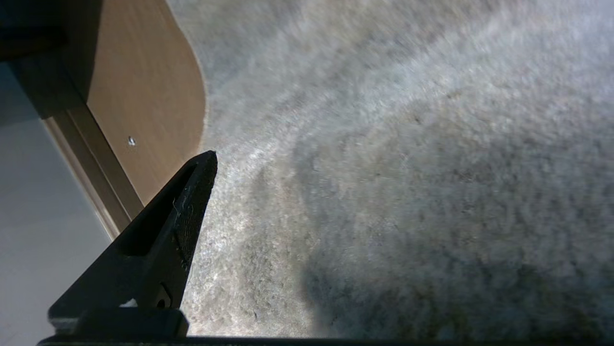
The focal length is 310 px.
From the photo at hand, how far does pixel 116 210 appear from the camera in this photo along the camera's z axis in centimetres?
55.6

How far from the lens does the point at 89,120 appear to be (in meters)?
0.562

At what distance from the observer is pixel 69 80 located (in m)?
0.564

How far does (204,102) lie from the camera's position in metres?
0.326
